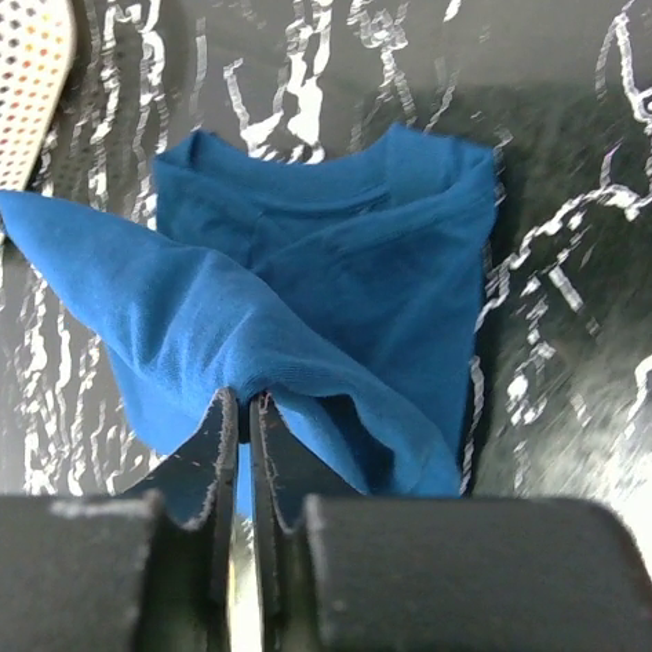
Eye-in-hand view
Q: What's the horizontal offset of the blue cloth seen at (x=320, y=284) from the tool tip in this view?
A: right: 0.036 m
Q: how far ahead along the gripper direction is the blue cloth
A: approximately 0.105 m
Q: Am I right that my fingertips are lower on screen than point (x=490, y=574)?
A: no
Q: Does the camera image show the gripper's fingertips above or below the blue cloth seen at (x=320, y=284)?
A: below
